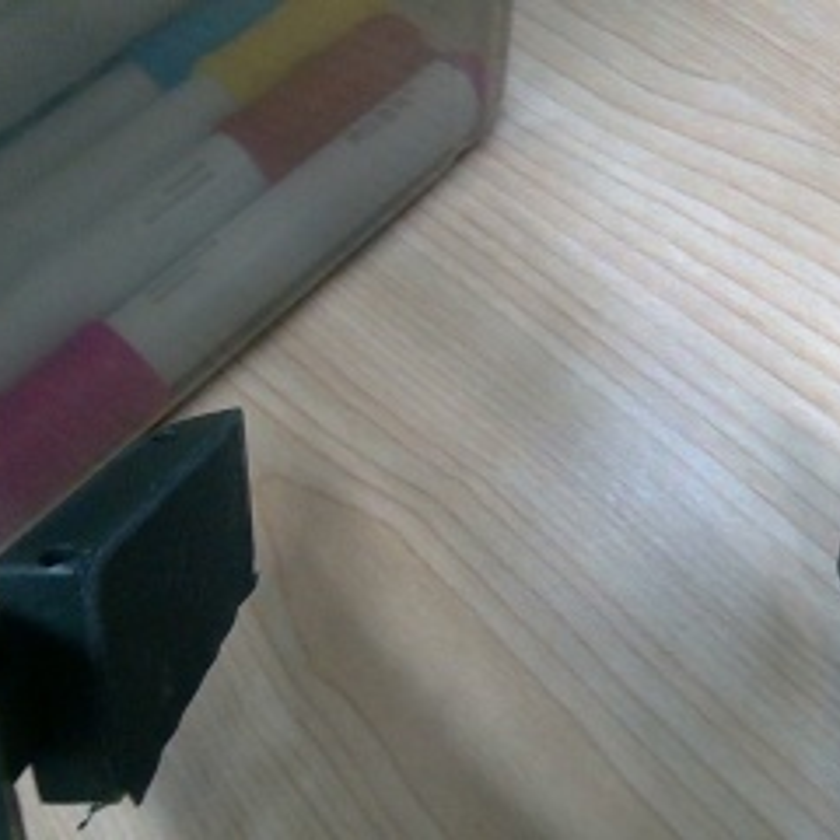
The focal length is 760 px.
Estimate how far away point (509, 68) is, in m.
0.17
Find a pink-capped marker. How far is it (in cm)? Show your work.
Position in the image: (36, 435)
Opposite edges: (140, 291), (200, 364)
Size in pixels = √((200 − 140)² + (364 − 291)²) = 94 px
Real size ≈ 1.5 cm
Depth = focal length × real size ÷ size in pixels = 760 × 1.5 ÷ 94 = 12.1 cm
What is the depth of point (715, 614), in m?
0.11
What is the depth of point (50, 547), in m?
0.06
